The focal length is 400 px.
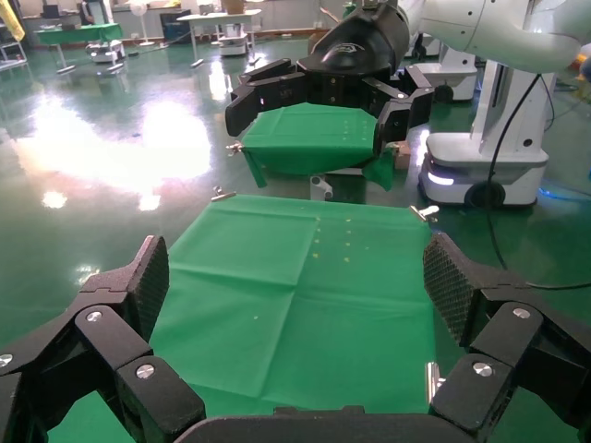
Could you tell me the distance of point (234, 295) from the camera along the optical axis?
788mm

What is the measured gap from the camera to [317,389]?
0.623 meters

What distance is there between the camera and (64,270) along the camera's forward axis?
1.860 meters

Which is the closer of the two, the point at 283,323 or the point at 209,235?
the point at 283,323

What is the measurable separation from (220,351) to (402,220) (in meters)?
0.574

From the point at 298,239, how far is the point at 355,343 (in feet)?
1.057

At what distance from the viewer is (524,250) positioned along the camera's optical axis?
1.783 meters

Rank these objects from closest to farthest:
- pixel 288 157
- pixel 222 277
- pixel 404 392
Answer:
1. pixel 404 392
2. pixel 222 277
3. pixel 288 157

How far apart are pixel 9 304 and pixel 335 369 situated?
65.32 inches

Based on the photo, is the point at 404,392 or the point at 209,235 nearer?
the point at 404,392

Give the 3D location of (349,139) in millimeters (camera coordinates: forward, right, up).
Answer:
(1519, 198, 305)

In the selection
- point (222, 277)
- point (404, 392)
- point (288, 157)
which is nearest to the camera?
point (404, 392)

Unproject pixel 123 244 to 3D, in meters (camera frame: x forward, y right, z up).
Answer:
(2.051, -0.905, -0.119)

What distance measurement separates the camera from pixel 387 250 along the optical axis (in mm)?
921

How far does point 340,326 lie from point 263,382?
0.179m

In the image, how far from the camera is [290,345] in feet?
2.274

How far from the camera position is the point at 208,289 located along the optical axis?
2.628ft

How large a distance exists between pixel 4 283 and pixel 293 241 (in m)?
1.589

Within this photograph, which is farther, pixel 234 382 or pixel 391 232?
pixel 391 232

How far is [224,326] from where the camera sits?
28.49 inches

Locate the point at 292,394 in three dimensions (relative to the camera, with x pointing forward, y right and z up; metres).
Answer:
(0.615, -0.006, -0.267)

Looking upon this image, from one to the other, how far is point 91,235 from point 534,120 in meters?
2.219

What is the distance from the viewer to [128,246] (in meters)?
2.032
